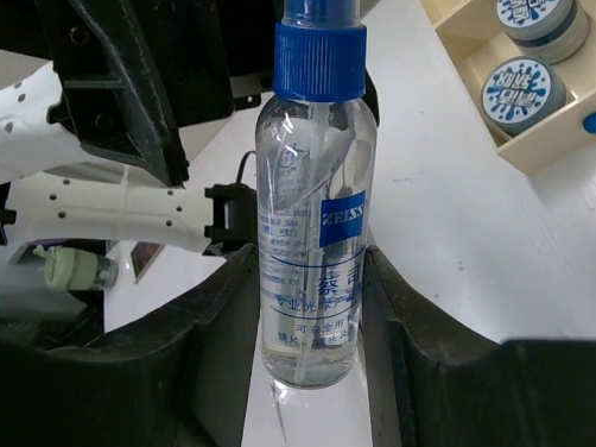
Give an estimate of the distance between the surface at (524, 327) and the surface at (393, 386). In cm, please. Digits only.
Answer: 38.8
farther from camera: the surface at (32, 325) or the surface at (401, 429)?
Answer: surface at (32, 325)
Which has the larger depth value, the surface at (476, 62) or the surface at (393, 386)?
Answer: surface at (476, 62)
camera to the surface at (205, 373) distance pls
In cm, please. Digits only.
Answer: 8.3
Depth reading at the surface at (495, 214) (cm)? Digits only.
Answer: 44.6
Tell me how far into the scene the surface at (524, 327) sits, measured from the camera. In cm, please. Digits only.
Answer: 40.6
